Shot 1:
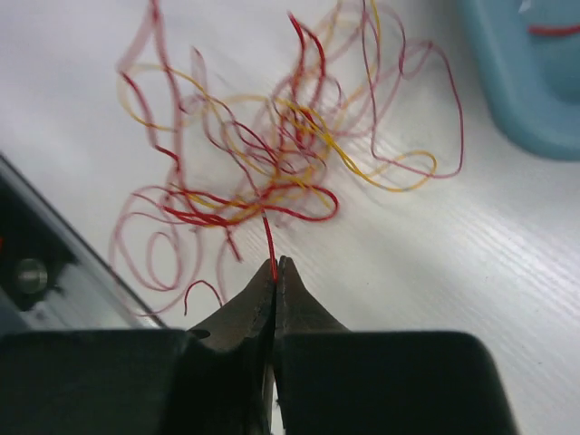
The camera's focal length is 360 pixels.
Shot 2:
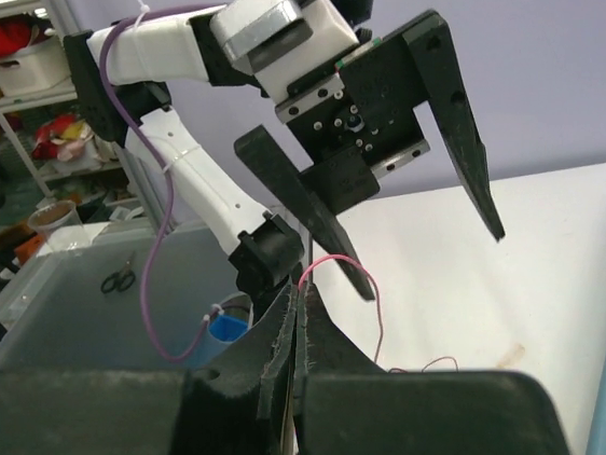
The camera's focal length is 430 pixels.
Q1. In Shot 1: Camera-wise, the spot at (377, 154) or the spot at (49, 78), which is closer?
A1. the spot at (377, 154)

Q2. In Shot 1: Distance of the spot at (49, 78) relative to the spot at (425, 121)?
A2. approximately 31.8 centimeters

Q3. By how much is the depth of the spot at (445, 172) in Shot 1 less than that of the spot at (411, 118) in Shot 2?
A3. 5.4 centimeters

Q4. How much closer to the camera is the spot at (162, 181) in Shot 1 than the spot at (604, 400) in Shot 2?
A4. 5.2 centimeters

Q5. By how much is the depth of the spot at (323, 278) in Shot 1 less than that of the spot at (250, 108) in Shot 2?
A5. 49.2 centimeters

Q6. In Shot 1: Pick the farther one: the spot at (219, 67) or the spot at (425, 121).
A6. the spot at (219, 67)

